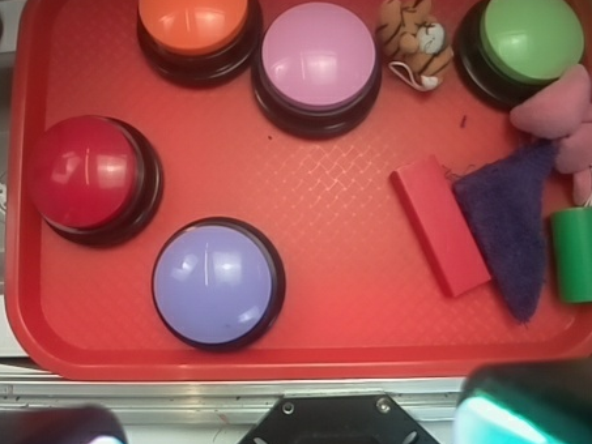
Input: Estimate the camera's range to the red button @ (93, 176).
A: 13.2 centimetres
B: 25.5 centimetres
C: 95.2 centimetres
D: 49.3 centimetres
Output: B: 25.5 centimetres
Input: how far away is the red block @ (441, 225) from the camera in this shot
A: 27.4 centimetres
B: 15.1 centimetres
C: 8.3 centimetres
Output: A: 27.4 centimetres
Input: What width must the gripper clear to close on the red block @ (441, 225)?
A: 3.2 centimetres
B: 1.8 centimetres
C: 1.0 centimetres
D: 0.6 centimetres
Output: A: 3.2 centimetres
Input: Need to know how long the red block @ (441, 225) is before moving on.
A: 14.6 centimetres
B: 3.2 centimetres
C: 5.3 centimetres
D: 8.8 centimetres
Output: D: 8.8 centimetres
